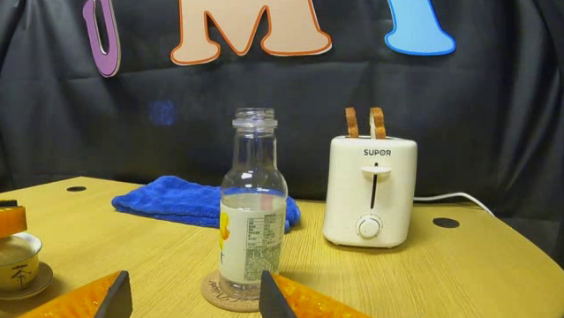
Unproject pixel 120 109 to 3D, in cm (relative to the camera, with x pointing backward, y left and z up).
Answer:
(-68.8, 44.5, 16.3)

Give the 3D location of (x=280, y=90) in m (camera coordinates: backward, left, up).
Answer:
(-0.592, -0.001, 0.164)

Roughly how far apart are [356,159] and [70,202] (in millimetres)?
586

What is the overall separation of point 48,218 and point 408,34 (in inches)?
32.92

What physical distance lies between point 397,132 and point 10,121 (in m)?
1.332

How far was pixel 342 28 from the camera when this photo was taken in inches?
21.00

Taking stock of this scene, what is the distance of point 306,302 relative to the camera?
0.116m

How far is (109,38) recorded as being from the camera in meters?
0.639

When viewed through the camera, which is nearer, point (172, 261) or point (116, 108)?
point (172, 261)

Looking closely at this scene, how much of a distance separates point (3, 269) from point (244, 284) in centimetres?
23.1

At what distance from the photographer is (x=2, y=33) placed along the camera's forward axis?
0.623 meters

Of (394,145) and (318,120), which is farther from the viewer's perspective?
(318,120)

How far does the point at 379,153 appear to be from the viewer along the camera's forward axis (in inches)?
13.37

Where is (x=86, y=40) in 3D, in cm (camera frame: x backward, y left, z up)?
(-66.5, 58.8, 44.4)

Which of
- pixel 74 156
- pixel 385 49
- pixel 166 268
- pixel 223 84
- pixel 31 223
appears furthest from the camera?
pixel 74 156

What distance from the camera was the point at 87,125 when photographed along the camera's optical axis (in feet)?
2.380

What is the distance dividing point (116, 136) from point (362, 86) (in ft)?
2.202

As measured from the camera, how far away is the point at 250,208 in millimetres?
226

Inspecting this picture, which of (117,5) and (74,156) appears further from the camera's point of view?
(74,156)

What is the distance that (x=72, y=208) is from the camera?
462 mm

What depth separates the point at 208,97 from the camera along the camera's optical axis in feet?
2.064

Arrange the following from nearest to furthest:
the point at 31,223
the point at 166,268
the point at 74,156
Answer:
the point at 166,268, the point at 31,223, the point at 74,156

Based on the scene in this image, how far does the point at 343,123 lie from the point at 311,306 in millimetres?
505
